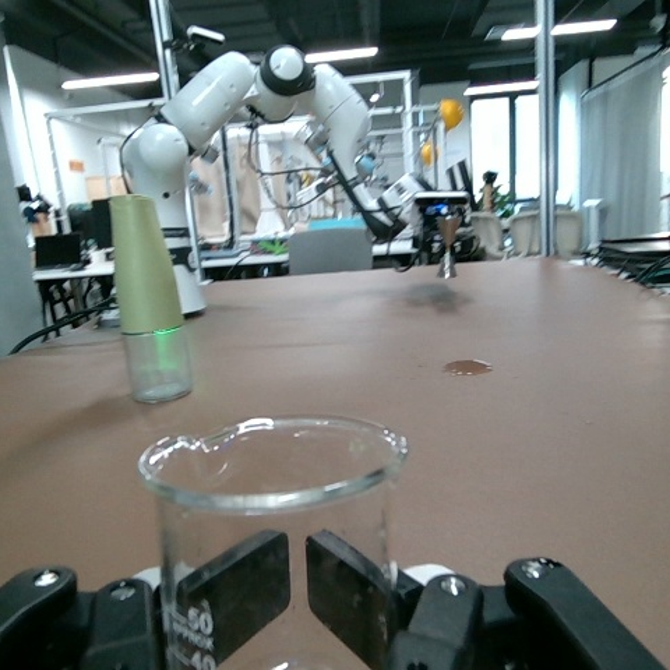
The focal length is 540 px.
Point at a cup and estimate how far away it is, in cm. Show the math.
Pixel: (279, 572)
Opposite edges: (161, 542), (387, 542)
Apparent span = 387 − 161 = 226 px
Actual span ≈ 4.2 cm
Depth = focal length × actual span ÷ apparent span = 540 × 4.2 ÷ 226 = 10.0 cm
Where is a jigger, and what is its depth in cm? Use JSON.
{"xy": [450, 224], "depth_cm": 94.7}
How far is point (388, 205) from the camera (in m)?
1.155
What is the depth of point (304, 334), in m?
0.935
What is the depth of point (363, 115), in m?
1.173
